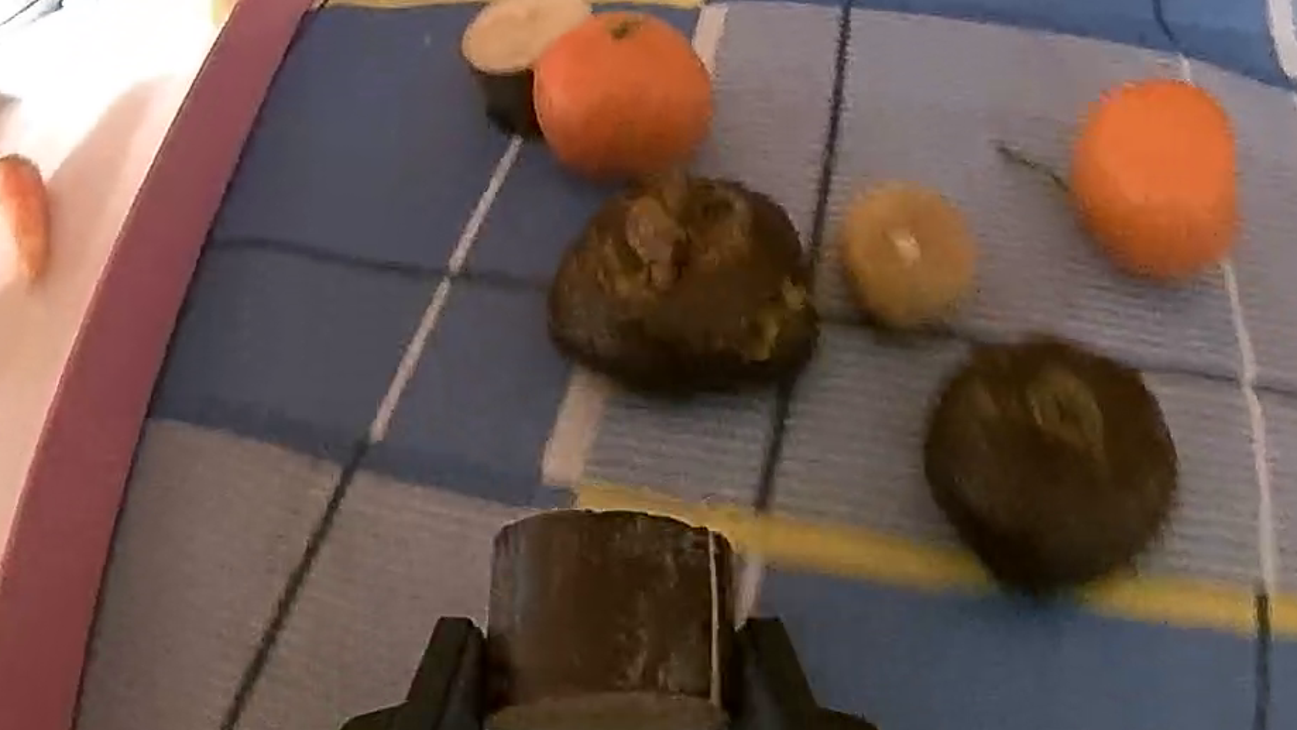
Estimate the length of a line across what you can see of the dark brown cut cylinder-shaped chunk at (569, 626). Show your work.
Real size: about 3.3 cm
Endpoints: (480, 624), (730, 632)
Apparent size = sqrt((730 - 480)^2 + (632 - 624)^2) = 250 px
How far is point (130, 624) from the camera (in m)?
0.15
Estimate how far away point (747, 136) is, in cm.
19.4
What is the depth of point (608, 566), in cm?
10.6
